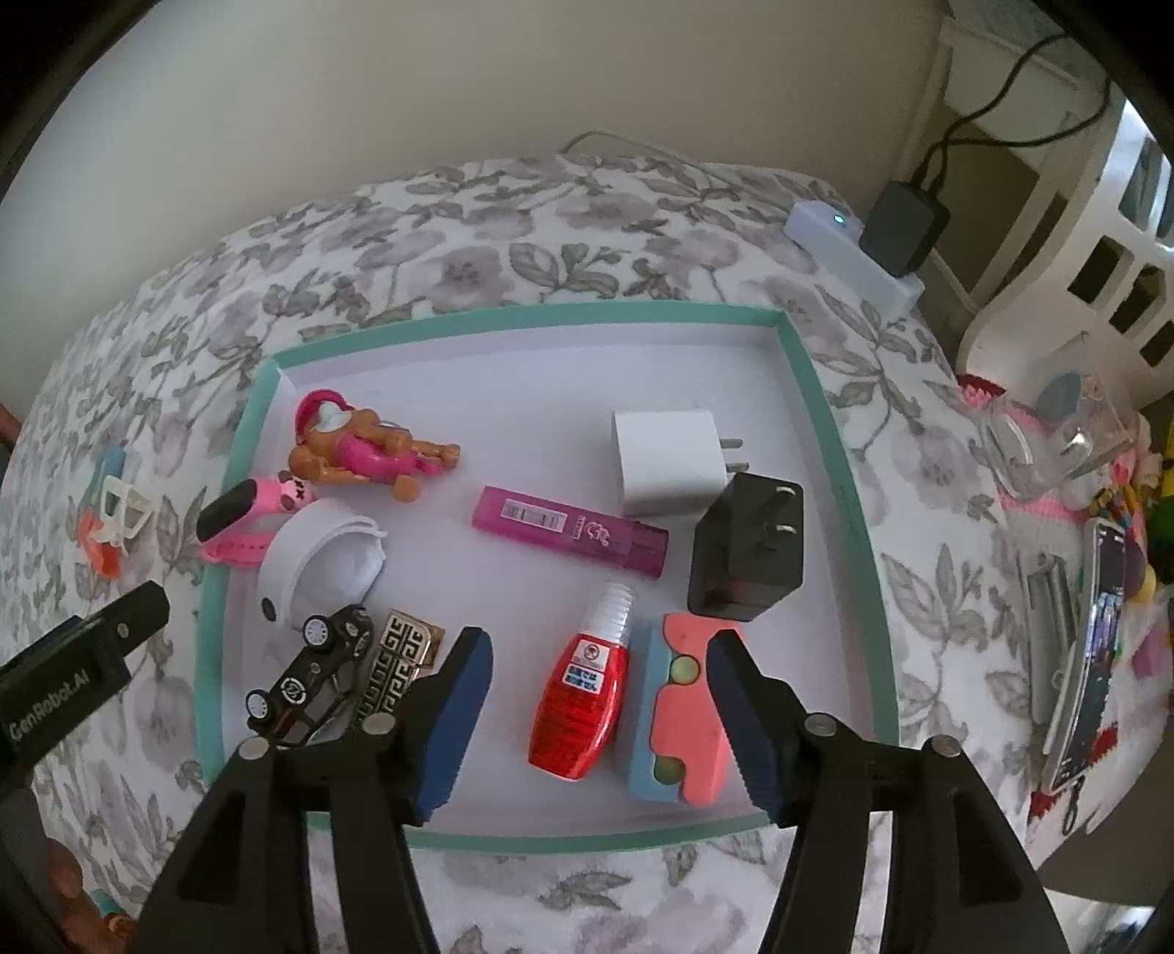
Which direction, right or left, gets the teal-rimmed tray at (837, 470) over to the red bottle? left
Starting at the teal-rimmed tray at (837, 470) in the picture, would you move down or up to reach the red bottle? down
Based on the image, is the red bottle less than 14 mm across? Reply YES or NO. NO
